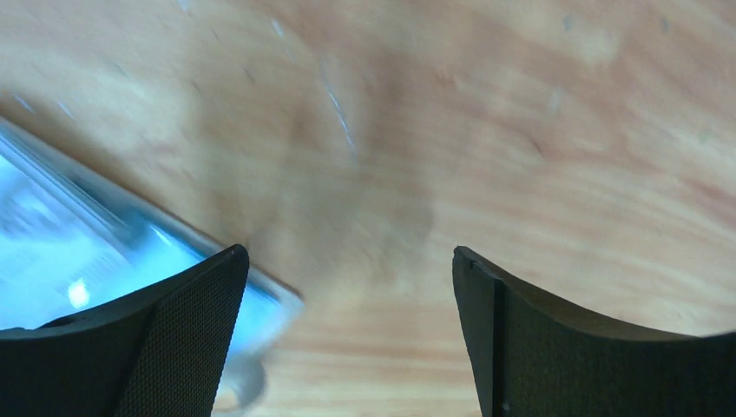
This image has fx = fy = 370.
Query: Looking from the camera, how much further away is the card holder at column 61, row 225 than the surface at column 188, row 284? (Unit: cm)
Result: My estimate is 3.4 centimetres.
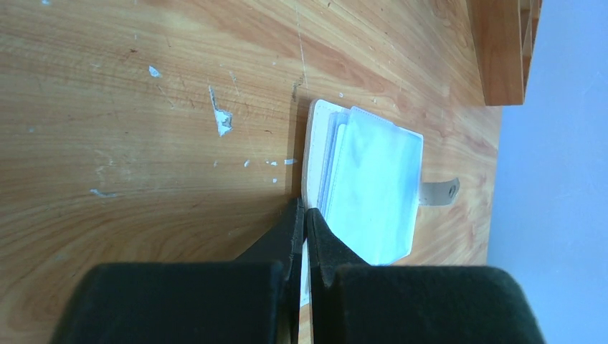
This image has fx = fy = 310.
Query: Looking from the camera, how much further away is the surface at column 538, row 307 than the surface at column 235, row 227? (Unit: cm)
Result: My estimate is 50.3 centimetres.
